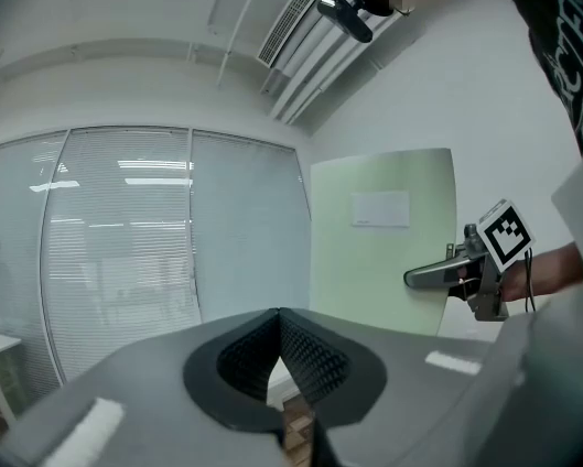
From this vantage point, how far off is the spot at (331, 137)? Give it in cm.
189.2 cm.

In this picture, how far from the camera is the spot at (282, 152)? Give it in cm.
About 171.5 cm.

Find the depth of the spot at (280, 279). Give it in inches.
It's about 51.3 in away.

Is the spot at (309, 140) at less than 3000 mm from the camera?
Yes

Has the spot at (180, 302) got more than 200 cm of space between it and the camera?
No

